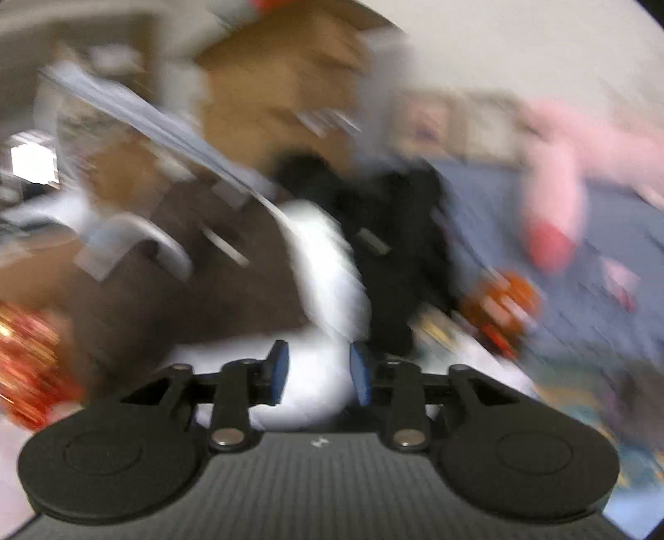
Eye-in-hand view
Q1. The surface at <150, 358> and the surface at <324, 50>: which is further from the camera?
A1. surface at <324, 50>

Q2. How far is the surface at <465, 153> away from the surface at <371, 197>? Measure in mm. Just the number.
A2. 350

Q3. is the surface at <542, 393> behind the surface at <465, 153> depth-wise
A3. no

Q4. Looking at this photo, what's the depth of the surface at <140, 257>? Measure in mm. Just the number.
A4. 317

